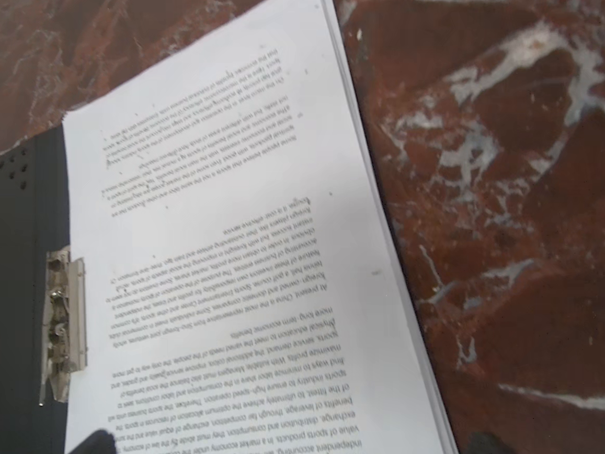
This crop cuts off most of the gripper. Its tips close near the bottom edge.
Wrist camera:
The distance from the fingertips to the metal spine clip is 208 mm.
